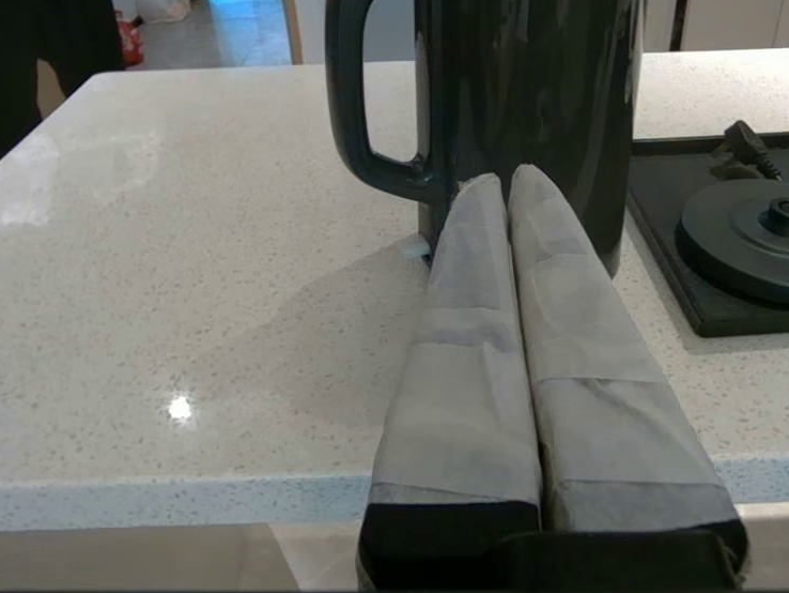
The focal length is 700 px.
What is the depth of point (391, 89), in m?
0.787
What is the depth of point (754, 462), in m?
0.360
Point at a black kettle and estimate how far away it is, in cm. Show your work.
Position in the image: (526, 69)
Opposite edges: (324, 57), (636, 92)
Size in the image = sqrt((636 - 324)^2 + (92 - 57)^2) = 314 px
Real size ≈ 17.5 cm
Distance from the camera = focal length * real size / size in the image = 700 * 17.5 / 314 = 39.0 cm
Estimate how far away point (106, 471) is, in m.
0.371
